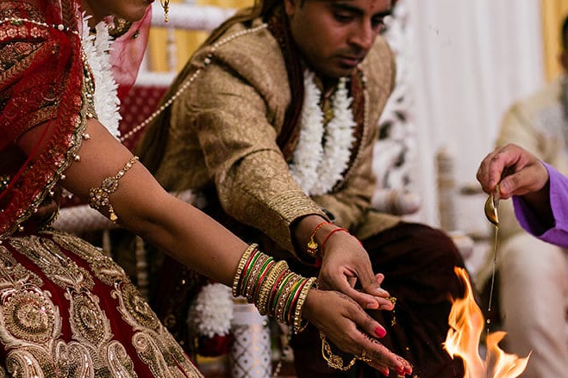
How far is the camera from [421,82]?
5.57 meters

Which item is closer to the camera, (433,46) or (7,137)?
(7,137)

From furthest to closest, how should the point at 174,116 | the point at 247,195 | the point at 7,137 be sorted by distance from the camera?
the point at 174,116
the point at 247,195
the point at 7,137

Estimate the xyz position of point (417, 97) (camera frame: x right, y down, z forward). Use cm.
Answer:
(71, -48, 556)

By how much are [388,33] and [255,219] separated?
49.7 inches

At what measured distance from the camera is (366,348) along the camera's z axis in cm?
163

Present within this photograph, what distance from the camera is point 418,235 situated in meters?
2.57

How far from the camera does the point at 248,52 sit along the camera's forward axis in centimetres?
251

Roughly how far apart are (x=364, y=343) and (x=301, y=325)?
128mm

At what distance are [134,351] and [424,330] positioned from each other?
823 millimetres

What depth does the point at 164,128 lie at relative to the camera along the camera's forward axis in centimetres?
269

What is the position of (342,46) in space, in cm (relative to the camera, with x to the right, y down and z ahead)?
(14, -34, 253)

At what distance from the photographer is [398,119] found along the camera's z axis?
10.6 ft

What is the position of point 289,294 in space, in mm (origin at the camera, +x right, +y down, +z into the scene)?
(8, 172, 1712)

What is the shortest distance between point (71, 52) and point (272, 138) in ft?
2.30

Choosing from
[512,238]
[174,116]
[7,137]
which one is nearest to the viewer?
[7,137]

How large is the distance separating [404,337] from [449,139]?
11.3ft

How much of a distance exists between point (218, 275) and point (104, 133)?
30 cm

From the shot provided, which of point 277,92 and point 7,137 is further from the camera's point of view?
point 277,92

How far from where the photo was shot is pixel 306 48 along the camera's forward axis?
2581mm

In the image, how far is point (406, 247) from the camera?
100.0 inches

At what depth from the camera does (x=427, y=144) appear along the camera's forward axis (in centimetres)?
556

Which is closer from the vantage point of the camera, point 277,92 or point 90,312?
point 90,312
